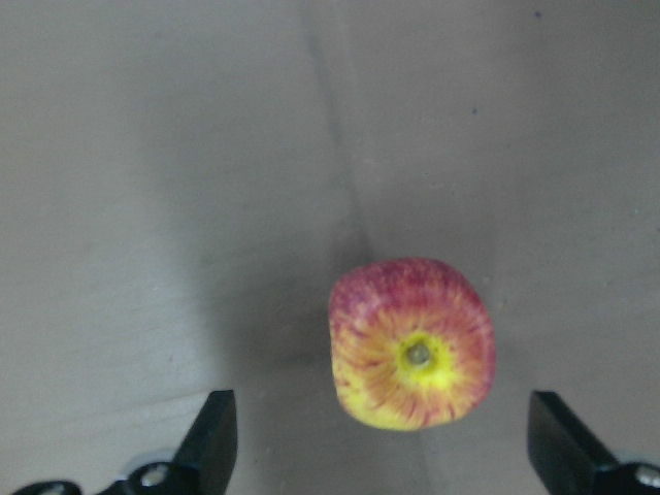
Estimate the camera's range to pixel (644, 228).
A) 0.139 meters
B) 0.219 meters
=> B
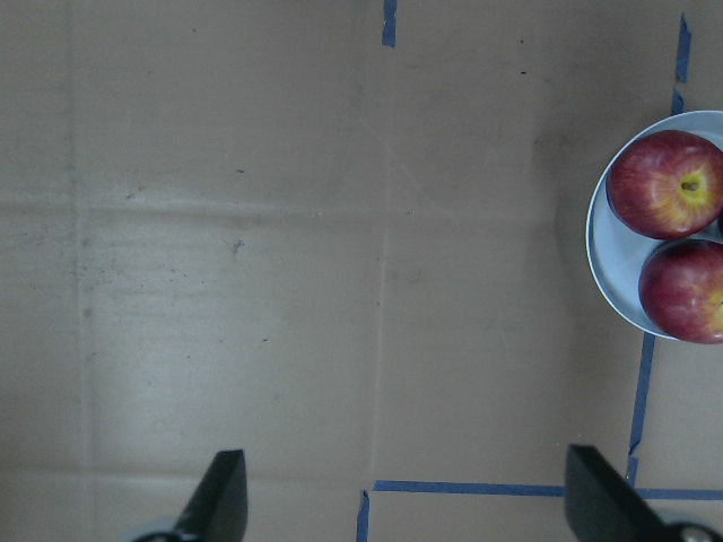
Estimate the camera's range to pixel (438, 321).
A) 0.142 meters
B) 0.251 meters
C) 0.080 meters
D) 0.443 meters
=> D
